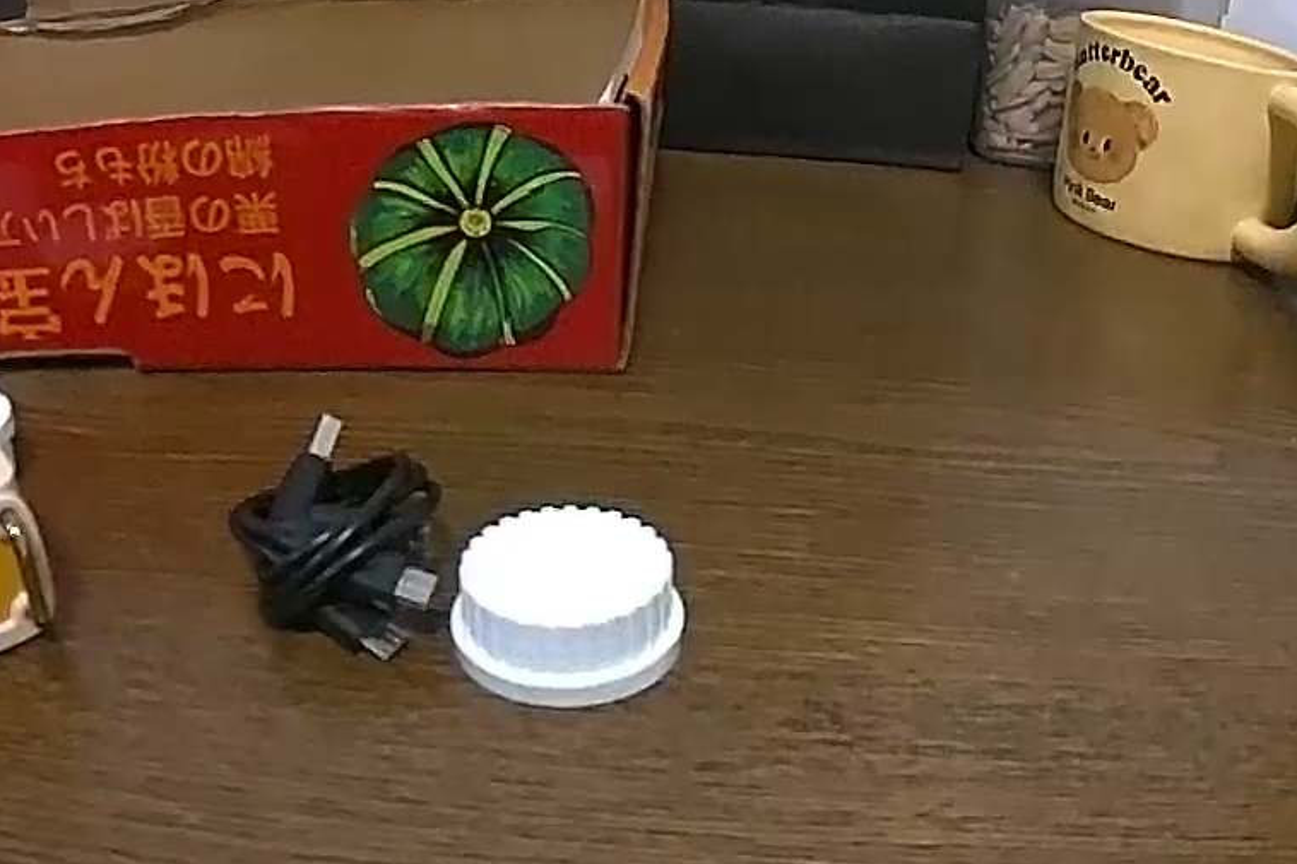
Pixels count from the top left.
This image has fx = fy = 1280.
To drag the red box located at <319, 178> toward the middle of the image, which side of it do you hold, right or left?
right

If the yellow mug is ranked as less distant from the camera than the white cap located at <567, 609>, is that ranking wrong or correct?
wrong

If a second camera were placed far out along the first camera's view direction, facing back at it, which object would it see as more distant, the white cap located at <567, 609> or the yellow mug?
the white cap

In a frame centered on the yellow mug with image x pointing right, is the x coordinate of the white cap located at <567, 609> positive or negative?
negative

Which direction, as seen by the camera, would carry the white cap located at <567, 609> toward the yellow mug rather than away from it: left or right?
right

